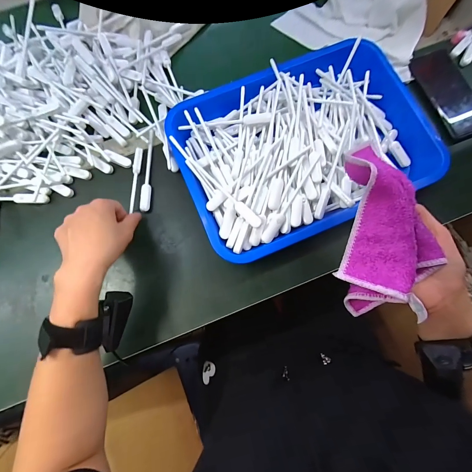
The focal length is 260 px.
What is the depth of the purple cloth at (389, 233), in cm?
26.7
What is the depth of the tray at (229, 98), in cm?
39.6
